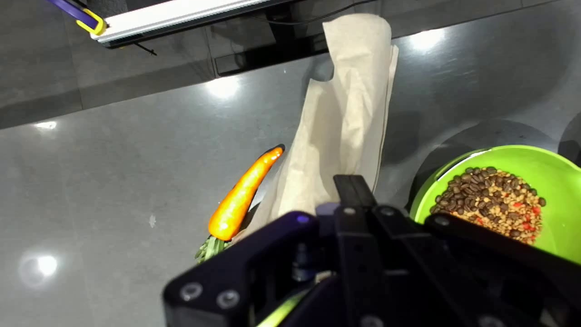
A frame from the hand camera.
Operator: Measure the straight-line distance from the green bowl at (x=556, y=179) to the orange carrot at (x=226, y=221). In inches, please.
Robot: My estimate is 14.6 inches.
